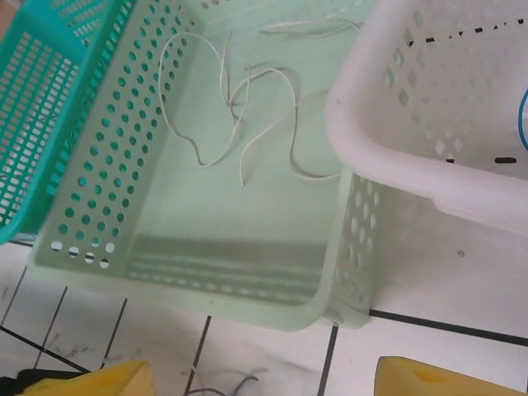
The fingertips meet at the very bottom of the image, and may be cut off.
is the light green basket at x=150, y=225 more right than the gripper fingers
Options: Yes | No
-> No
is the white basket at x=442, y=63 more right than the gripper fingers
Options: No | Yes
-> Yes
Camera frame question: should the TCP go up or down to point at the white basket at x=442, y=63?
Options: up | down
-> up
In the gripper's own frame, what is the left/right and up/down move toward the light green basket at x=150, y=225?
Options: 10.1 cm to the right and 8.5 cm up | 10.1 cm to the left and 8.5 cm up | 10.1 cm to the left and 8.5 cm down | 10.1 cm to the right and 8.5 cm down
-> 10.1 cm to the left and 8.5 cm down
